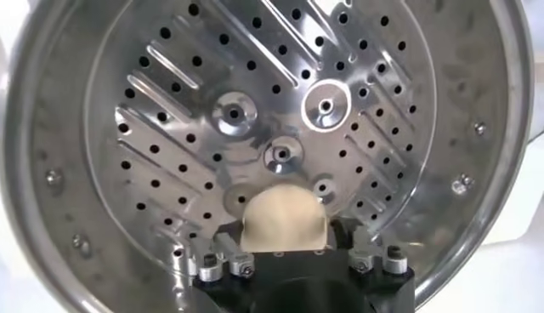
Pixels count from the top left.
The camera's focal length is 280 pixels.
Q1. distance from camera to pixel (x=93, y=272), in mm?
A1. about 178 millimetres

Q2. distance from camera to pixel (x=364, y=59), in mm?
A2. about 213 millimetres

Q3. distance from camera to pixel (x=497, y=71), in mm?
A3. about 179 millimetres

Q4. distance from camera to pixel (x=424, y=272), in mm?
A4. about 230 millimetres

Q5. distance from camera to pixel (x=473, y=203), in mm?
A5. about 216 millimetres

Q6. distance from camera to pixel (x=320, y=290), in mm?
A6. about 133 millimetres

